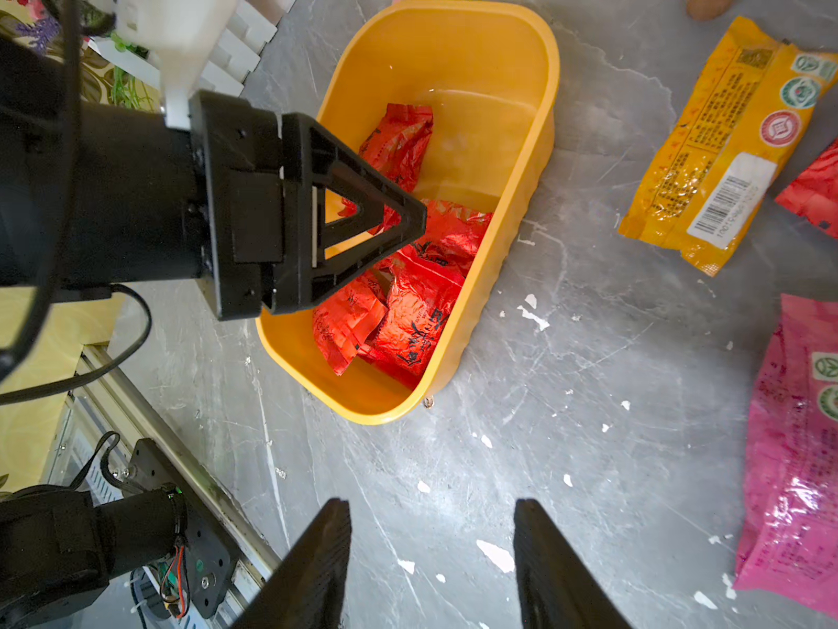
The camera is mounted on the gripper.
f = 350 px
For the fingers to point right at the red bag at (395, 145), the wrist-cam view says move up.
The TCP must translate sideways to align with the red bag at (395, 145), by 24 millimeters left.
The fingertips would come level with the red bag at (395, 145) after a forward move of 219 millimeters.
